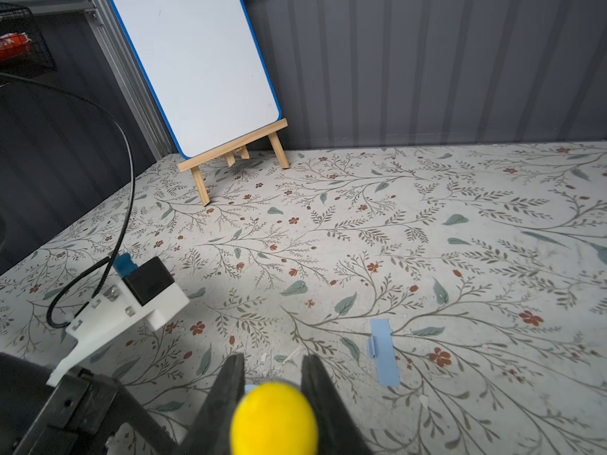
Looking at this photo, what's the depth of the yellow knob at column 274, row 417?
~56mm
Looking at this photo, what's the depth of the point at column 5, row 109?
~456mm
Looking at this photo, what's the depth of the point at column 384, row 268?
~329mm
Looking at this photo, what's the depth of the point at column 286, row 163?
~559mm
Looking at this photo, what's the depth of the point at column 250, row 39?
~462mm
